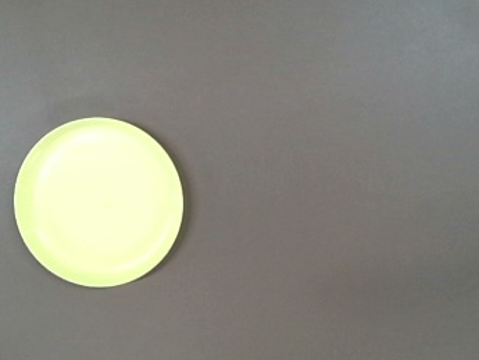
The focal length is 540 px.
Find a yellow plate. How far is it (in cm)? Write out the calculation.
Location: (97, 196)
Edges: (98, 117), (98, 287)
Size in pixels = 287 - 117 = 170 px
Physical size ≈ 18.5 cm
Depth = focal length × physical size / size in pixels = 540 × 18.5 / 170 = 58.8 cm
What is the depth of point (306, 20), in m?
0.572
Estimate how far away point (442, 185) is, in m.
0.579
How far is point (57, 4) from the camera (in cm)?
58.0
